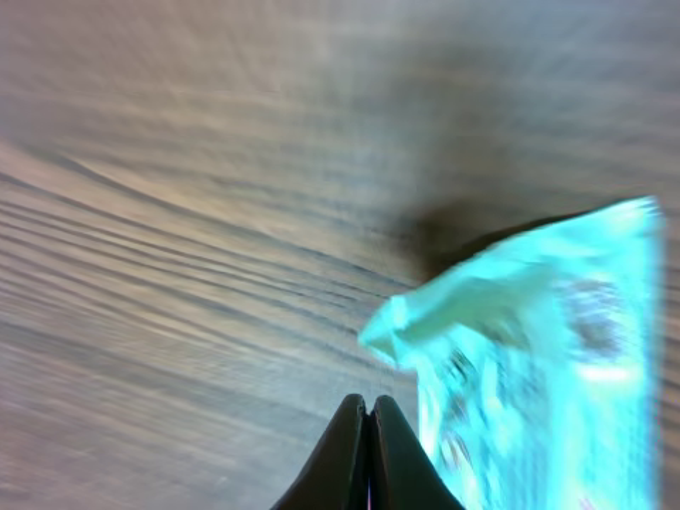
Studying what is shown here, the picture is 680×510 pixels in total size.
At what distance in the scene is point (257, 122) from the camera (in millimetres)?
142

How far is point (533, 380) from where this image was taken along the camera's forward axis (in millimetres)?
138

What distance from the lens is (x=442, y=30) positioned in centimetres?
12.3

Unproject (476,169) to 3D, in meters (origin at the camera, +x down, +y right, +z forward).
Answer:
(-0.025, 0.040, 0.131)

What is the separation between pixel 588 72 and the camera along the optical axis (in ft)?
0.386

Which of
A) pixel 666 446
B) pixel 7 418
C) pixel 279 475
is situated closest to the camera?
pixel 666 446

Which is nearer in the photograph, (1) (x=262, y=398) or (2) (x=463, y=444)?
(2) (x=463, y=444)

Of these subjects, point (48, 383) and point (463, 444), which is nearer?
point (463, 444)

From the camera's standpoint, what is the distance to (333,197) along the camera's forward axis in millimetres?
143

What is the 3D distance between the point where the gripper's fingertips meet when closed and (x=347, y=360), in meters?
0.065

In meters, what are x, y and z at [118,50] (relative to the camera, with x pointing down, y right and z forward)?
(-0.063, -0.068, 0.145)

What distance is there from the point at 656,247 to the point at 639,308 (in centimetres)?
1.8

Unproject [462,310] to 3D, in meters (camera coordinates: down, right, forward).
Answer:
(0.017, 0.037, 0.136)

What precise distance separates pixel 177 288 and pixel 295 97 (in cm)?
7.9

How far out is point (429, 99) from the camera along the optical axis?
0.422 feet

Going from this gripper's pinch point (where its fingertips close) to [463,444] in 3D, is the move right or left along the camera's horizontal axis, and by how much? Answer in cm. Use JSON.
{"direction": "right", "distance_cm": 3.5}

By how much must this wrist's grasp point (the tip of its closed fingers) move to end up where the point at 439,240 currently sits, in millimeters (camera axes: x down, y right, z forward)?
(-39, 25, 45)

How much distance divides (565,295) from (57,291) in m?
0.178

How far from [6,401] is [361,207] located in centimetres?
17.7

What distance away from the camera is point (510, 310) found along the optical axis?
13.3 cm

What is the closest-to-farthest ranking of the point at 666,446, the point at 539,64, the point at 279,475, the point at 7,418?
the point at 539,64 → the point at 666,446 → the point at 279,475 → the point at 7,418

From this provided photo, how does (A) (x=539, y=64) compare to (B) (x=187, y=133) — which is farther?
(B) (x=187, y=133)

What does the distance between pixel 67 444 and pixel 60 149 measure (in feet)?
0.412

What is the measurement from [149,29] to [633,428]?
0.195 metres

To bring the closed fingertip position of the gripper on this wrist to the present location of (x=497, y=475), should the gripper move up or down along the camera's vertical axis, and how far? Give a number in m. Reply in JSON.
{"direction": "down", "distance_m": 0.038}

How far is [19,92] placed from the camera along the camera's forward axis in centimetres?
15.7

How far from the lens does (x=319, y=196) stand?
0.144 meters
